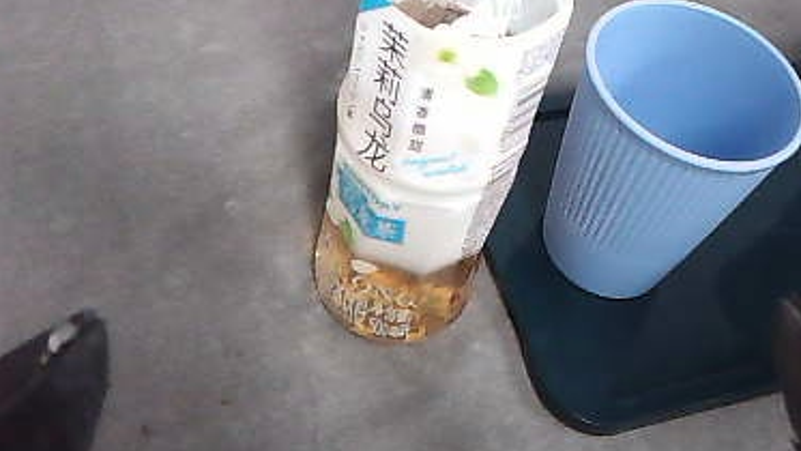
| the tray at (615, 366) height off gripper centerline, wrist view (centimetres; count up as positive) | -16.2 |
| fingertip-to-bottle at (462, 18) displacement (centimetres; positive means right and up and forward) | [0.4, 0.1, 14.7] |
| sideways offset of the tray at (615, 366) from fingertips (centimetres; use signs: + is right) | 6.7 |
